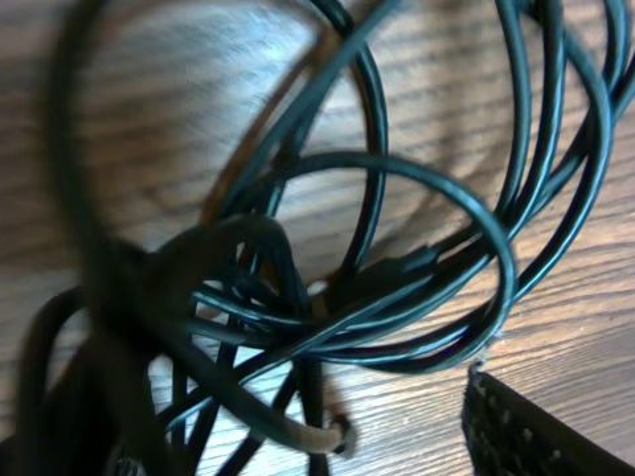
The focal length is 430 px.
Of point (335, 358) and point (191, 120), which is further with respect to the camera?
point (335, 358)

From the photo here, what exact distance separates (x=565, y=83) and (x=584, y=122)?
0.60 inches

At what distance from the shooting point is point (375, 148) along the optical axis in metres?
0.127

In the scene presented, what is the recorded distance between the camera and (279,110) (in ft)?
0.378

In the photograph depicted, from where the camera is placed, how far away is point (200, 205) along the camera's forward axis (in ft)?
0.383

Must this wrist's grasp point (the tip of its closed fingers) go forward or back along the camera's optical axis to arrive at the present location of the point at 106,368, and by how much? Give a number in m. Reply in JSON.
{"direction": "back", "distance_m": 0.020}

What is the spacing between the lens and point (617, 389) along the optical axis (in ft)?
0.667

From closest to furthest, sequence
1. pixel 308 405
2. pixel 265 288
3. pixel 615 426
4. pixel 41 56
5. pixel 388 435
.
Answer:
pixel 41 56
pixel 265 288
pixel 308 405
pixel 388 435
pixel 615 426

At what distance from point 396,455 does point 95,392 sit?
0.436 ft

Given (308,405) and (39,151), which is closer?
(39,151)

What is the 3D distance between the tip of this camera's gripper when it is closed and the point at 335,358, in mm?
41

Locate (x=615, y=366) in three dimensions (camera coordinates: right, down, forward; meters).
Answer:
(0.137, 0.059, 0.197)

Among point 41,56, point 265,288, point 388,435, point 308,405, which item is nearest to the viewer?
point 41,56

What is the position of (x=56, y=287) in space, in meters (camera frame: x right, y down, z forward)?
(-0.069, 0.013, 0.111)

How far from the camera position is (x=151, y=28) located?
0.100 m

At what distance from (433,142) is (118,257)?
9.7 cm

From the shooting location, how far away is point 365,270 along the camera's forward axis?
0.138m

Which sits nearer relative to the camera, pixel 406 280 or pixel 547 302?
pixel 406 280

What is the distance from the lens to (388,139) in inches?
4.99

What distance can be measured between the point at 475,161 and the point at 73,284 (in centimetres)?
12.4

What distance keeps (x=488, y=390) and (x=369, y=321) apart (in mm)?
50

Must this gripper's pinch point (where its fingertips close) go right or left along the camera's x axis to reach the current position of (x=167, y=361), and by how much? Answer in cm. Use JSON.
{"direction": "left", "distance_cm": 4.3}

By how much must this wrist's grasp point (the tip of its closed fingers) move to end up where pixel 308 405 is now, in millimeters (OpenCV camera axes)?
(-1, 22, 47)

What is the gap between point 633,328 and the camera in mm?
192

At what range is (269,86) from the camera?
0.112 meters

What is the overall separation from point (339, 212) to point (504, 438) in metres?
0.074

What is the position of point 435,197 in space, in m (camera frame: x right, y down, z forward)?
(0.038, -0.013, 0.139)
